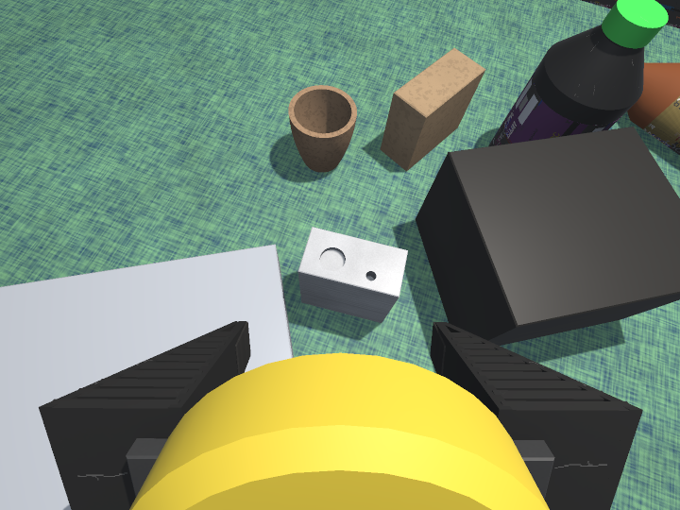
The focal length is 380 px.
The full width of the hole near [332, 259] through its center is 1.6cm.
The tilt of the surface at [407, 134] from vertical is 0 degrees.
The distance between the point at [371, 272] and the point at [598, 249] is 12.9cm.
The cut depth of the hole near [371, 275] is 0.9cm.
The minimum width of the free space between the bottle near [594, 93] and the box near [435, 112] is 3.3cm.
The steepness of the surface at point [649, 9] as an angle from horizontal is 0 degrees.
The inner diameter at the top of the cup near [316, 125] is 4.4cm.
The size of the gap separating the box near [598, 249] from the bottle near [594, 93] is 0.7cm.
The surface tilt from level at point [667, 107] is 68 degrees.
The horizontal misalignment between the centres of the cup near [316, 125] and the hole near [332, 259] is 12.6cm.
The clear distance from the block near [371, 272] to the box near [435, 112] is 10.8cm.
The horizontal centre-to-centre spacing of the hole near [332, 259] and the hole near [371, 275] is 2.5cm.
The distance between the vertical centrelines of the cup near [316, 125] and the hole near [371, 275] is 14.0cm.
